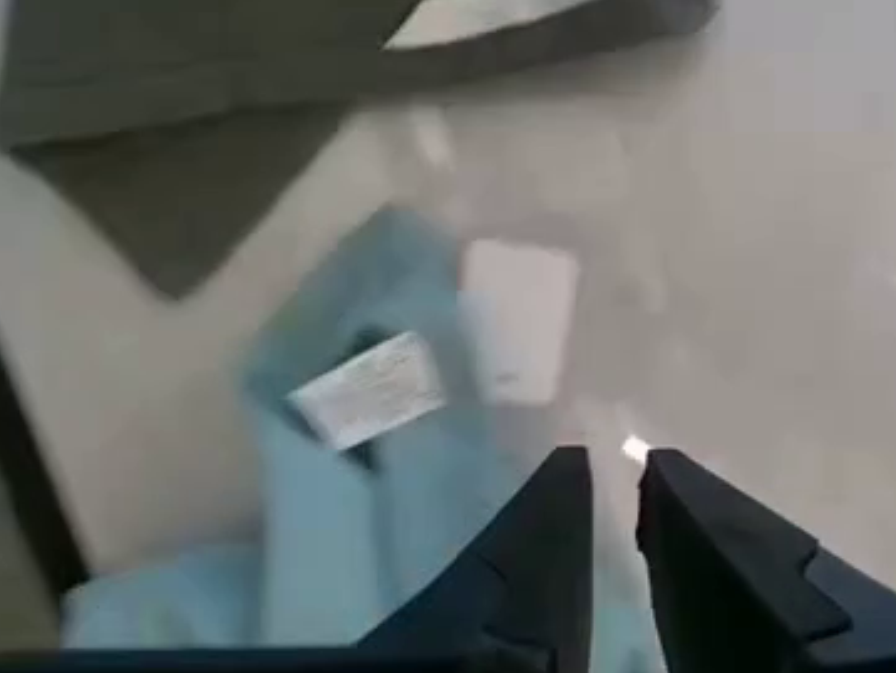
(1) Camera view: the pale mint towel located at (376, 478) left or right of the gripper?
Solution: Left
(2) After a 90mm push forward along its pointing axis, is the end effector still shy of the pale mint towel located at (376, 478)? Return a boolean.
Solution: True
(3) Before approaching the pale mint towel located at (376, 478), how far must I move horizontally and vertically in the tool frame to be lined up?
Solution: Left 63mm, down 67mm
